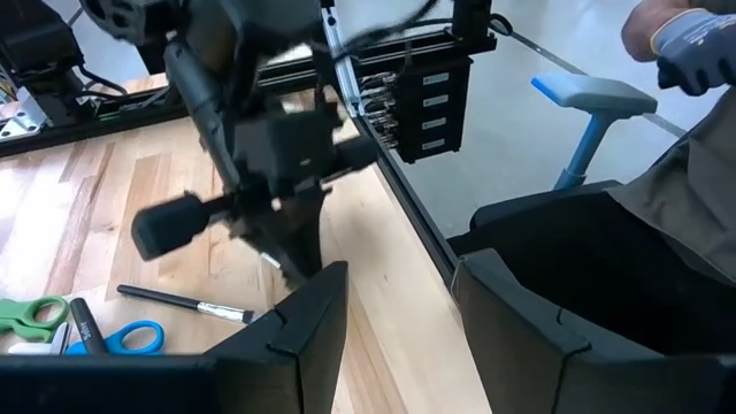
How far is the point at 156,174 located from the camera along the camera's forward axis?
43.7 cm

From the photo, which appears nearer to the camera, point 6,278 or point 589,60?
point 6,278

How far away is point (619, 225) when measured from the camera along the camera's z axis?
20.25 inches

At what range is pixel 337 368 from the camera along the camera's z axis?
0.293 feet

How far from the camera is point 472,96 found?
6.843 ft

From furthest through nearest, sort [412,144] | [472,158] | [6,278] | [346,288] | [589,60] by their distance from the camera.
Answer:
1. [589,60]
2. [472,158]
3. [412,144]
4. [6,278]
5. [346,288]

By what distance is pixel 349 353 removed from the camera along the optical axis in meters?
0.265

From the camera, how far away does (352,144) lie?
0.980ft

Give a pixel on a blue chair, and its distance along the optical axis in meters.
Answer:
[592,98], 0.624 meters

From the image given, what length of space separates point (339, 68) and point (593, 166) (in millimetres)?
1560

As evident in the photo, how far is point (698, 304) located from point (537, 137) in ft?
4.839

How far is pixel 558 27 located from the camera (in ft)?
8.849

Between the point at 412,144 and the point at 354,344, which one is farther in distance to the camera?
the point at 412,144

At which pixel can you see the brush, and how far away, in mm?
(183, 301), 300 mm

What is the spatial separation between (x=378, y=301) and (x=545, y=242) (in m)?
0.345

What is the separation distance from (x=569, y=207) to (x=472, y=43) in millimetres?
304

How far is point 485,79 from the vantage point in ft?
7.302

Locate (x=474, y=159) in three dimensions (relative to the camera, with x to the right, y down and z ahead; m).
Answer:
(0.465, -0.231, 1.681)

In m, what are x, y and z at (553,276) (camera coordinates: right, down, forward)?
(0.249, 0.090, 0.507)
